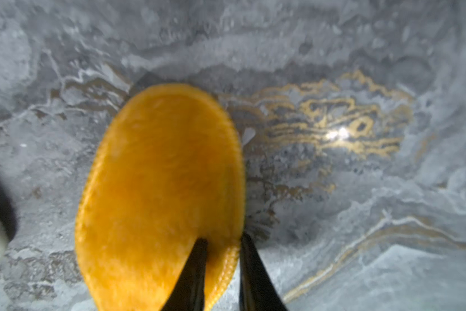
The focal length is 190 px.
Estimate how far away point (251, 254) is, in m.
0.08
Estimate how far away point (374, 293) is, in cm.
9.3
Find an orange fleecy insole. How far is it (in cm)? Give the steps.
Location: (163, 194)
Endpoints: (82, 197), (245, 197)
Size in the image = 245 − 82 = 163 px
True size ≈ 8.1 cm
Depth = focal length × true size ÷ size in the image = 190 × 8.1 ÷ 163 = 9.4 cm
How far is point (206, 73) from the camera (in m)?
0.08
